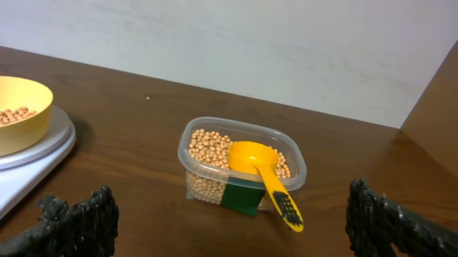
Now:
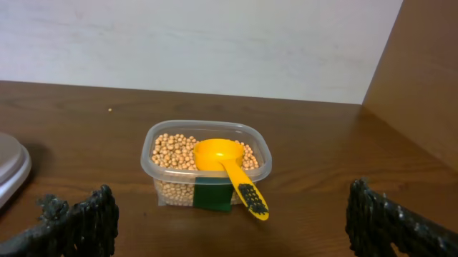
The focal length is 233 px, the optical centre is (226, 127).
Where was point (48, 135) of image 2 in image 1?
[91, 114]
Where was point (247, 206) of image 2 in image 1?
[282, 215]
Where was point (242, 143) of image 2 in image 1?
[276, 150]
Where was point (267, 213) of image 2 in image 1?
[301, 225]
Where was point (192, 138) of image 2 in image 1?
[226, 138]
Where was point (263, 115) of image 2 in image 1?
[295, 125]
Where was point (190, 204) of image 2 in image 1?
[218, 202]
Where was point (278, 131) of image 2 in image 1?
[310, 144]
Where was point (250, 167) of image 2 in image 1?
[281, 175]
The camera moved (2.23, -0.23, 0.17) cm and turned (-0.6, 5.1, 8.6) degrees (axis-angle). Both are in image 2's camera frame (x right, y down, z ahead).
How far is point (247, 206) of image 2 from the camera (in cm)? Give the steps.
Match in image 1: (282, 215)
Lens distortion: small
Corrected for the turn = (282, 215) rotated by (0.6, -5.1, -8.6) degrees = (272, 203)
Parallax in x = 272 - 247 = 25 px
Pixels from centre = 272 - 226 = 46 px
Depth = (focal length * move right - pixels from centre * move ahead) / parallax = (233 * 2.23 - 46 * 0.17) / 25 = (519.59 - 7.82) / 25 = 511.77 / 25 = 20.5 cm
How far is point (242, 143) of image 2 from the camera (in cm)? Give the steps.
Match in image 1: (276, 150)
Lens distortion: small
Corrected for the turn = (276, 150) rotated by (0.6, -5.1, -8.6) degrees = (257, 141)
Parallax in x = 257 - 242 = 15 px
Pixels from centre = 257 - 226 = 31 px
Depth = (focal length * move right - pixels from centre * move ahead) / parallax = (233 * 2.23 - 31 * 0.17) / 15 = (519.59 - 5.27) / 15 = 514.32 / 15 = 34.3 cm
